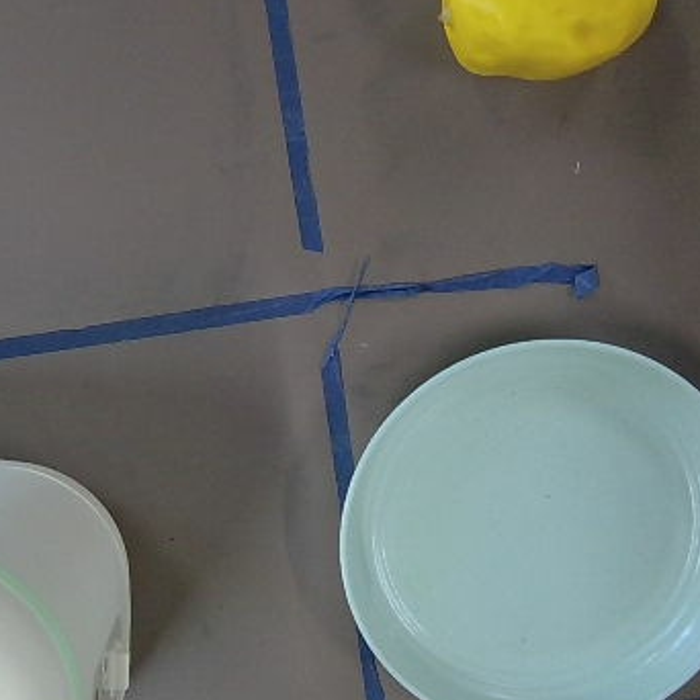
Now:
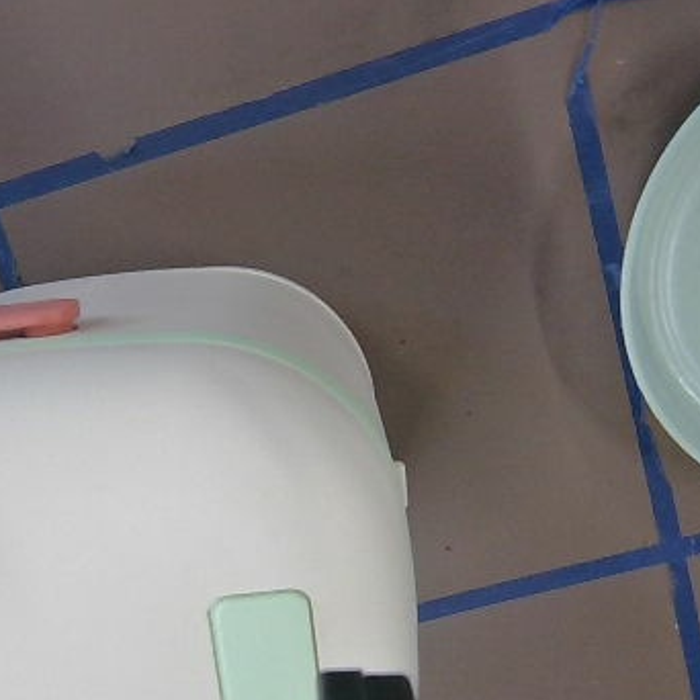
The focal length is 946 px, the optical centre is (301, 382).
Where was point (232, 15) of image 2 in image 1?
[61, 261]
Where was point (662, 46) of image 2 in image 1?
[398, 338]
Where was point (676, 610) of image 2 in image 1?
out of view
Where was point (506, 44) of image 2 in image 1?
[276, 317]
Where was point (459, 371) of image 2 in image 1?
[215, 571]
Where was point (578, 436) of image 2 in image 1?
[310, 640]
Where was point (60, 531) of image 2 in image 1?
out of view
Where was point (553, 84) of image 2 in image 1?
[311, 354]
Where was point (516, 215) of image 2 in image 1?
[273, 451]
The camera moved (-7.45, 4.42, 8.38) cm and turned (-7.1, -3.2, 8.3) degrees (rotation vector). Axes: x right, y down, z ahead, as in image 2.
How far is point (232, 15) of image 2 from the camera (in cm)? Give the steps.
Match in image 1: (61, 261)
Lens distortion: small
With the camera's turn undone = (61, 261) rotated by (7.1, 3.2, -8.3) degrees = (88, 175)
Shift in y = 175 - 15 = 160 px
Pixels from centre = 175 - 382 = -207 px
Depth = (focal length · move down - pixels from centre · move ahead) / shift = (946 · 4.42 - (-207) · 8.38) / 160 = (4181.32 - (-1734.66)) / 160 = 5915.98 / 160 = 37.0 cm
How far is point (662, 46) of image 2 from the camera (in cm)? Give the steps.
Match in image 1: (398, 338)
Lens distortion: small
With the camera's turn undone = (398, 338) rotated by (7.1, 3.2, -8.3) degrees = (437, 201)
Shift in x = 437 - 662 = -225 px
Pixels from centre = 437 - 301 = 136 px
Depth = (focal length · move right - pixels from centre · move ahead) / shift = (946 · (-7.45) - 136 · 8.38) / (-225) = (-7047.7 - 1139.68) / (-225) = -8187.38 / (-225) = 36.4 cm
